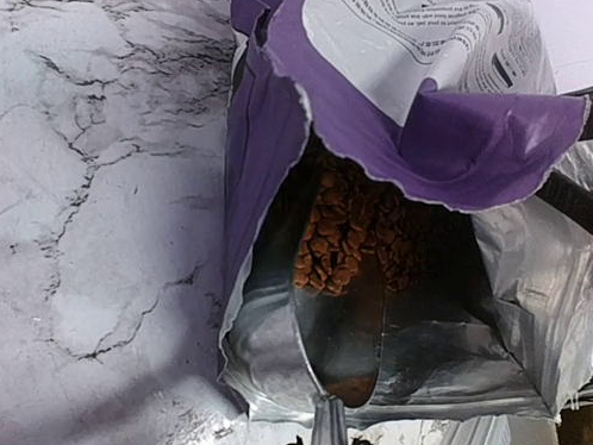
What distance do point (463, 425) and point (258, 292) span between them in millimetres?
251

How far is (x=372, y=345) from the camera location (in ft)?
0.470

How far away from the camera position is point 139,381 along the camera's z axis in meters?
0.108

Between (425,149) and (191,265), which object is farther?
(191,265)

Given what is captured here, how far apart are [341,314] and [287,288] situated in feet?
0.176

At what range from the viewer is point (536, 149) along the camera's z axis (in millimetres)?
87

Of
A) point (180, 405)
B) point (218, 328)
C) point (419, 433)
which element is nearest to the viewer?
point (180, 405)

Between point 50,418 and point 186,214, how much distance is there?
8.3cm

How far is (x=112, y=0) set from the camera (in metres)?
0.142

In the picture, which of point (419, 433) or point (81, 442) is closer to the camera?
point (81, 442)

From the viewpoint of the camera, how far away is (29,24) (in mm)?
110

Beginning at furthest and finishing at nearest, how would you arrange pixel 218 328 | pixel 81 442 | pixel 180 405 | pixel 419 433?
pixel 419 433 → pixel 218 328 → pixel 180 405 → pixel 81 442

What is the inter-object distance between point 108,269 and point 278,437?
0.087m

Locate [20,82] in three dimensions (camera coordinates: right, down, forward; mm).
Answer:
(-89, -46, 105)

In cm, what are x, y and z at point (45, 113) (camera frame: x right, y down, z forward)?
(-8.1, -3.6, 11.0)

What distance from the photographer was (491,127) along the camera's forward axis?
0.091 metres

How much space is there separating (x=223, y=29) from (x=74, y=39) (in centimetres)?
8.8

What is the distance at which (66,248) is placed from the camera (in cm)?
10.4

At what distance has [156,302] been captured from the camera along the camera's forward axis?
0.122 m

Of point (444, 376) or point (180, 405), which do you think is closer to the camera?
point (180, 405)

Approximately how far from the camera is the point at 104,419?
0.311ft

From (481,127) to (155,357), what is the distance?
0.373 feet

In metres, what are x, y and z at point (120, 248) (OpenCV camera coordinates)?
(-0.055, 0.007, 0.118)
